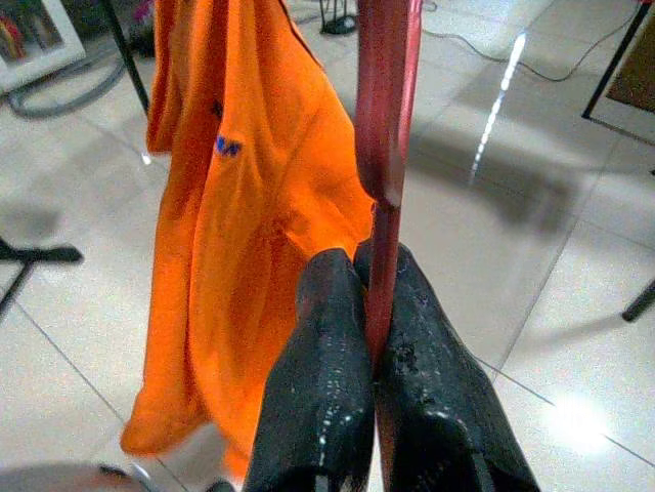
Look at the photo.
**Determine the distance from point 597,277 to point 150,133. Measure in centimeters. Just the number.**
98.3

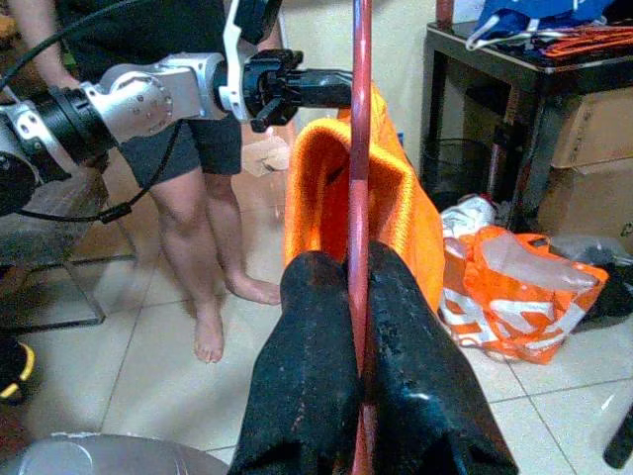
**Determine the distance from point 241,67 to point 221,77. Measure in centimeters. Just the number.**
2.5

